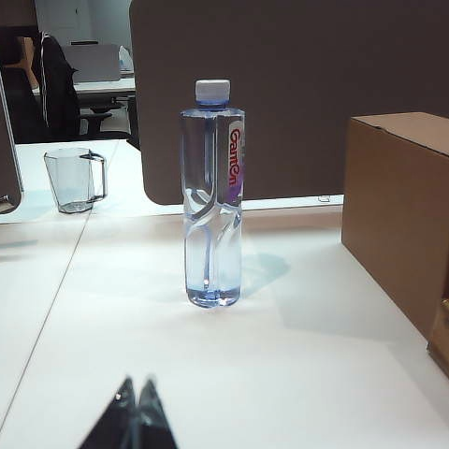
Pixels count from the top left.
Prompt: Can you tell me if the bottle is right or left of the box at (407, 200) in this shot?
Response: left

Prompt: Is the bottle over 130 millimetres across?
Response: no

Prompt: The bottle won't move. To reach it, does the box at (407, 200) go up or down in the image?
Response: up

